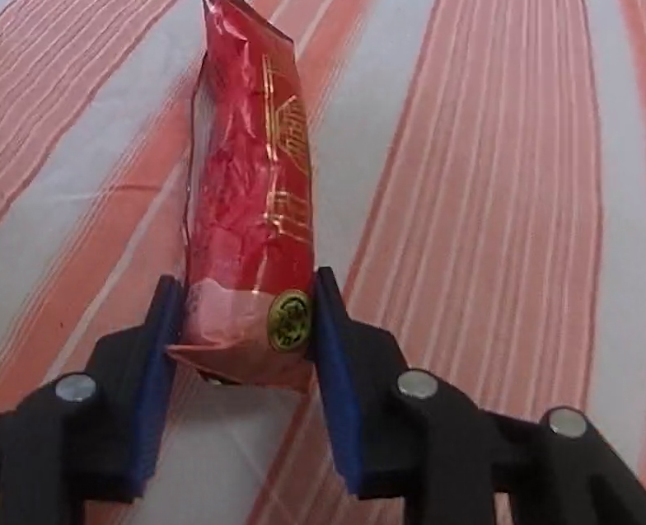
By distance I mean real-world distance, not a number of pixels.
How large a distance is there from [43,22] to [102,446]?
8.06 inches

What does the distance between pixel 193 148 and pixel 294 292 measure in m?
0.08

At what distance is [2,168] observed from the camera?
0.498ft

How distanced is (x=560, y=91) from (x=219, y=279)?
0.18 meters

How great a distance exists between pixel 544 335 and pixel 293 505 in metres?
0.09

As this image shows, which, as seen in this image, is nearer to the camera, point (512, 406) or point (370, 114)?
point (512, 406)

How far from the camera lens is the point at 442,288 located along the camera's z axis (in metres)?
0.15

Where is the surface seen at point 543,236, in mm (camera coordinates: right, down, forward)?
(77, -6, 165)

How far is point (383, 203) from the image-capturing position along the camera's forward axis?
164mm

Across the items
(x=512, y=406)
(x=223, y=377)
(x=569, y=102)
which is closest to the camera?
(x=223, y=377)

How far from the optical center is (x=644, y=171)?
0.18 m

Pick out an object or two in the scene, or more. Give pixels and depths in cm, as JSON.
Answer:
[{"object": "long red snack wrapper", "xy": [254, 161], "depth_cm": 11.7}]

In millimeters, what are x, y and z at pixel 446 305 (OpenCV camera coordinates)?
(37, 14, 151)

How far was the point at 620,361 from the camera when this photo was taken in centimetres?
14.7

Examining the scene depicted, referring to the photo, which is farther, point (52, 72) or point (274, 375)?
point (52, 72)

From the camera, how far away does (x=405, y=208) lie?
16.4 cm

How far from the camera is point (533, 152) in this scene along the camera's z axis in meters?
0.18

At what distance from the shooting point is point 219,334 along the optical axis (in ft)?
0.34
